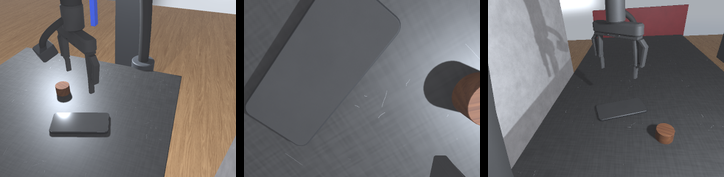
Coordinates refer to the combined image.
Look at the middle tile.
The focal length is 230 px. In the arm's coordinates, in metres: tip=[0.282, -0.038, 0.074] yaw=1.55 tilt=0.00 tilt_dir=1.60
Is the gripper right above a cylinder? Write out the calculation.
Cylinder: pixel (478, 98)
Going straight down, the gripper lands at: (318, 82)
Offset right in the picture: about 0.142 m
Offset up in the picture: about -0.005 m
Picture right, in the arm's axes = (cos(yaw), sin(yaw)) = (cos(1.55), sin(1.55)) = (0.021, 1.000)
Picture up, in the arm's axes = (-sin(yaw), cos(yaw)) = (-1.000, 0.021)
Move = offset right * picture right + offset up * picture up = 0.142 * (0.021, 1.000) + (-0.005) * (-1.000, 0.021) = (0.008, 0.142) m
Target = tip + move = (0.282, -0.038) + (0.008, 0.142) = (0.290, 0.104) m
Distance to move = sqrt(0.008^2 + 0.142^2) = 0.142 m
Lined up (within 0.02 m)? 0.142 >= 0.02, so no
